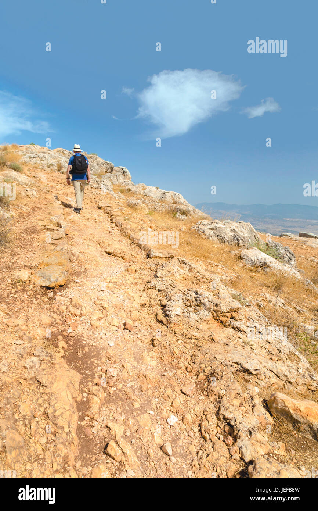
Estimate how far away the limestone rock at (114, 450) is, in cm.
242.8
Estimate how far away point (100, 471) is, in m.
2.277
